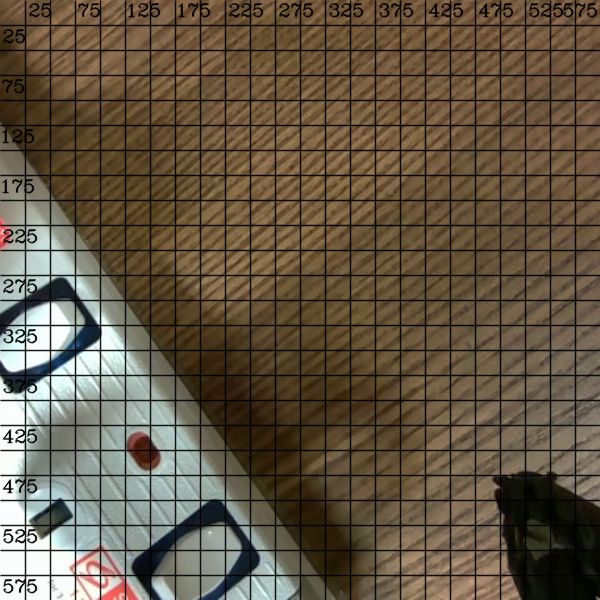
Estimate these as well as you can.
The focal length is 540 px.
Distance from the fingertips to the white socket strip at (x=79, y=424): 37 mm.
